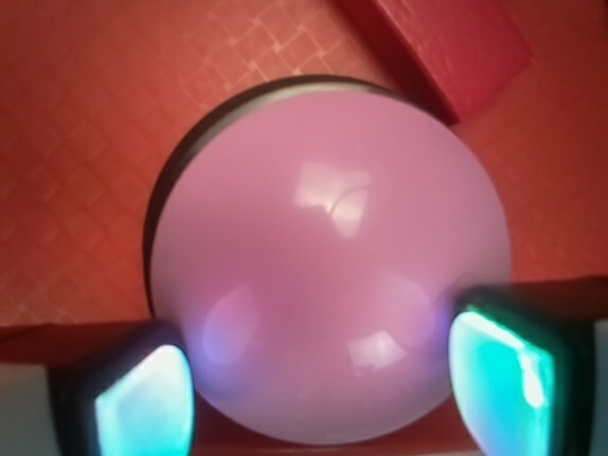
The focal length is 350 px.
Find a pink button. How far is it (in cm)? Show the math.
Position in the image: (327, 272)
Opposite edges: (233, 419), (402, 100)
Apparent size = sqrt((402 - 233)**2 + (419 - 100)**2) = 361 px
True size ~ 6.8 cm
Distance from the camera = focal length * true size / apparent size = 350 * 6.8 / 361 = 6.6 cm
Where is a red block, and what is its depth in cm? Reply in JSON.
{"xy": [424, 22], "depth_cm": 7.9}
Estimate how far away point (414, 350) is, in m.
0.065
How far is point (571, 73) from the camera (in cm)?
10.4
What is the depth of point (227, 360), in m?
0.062
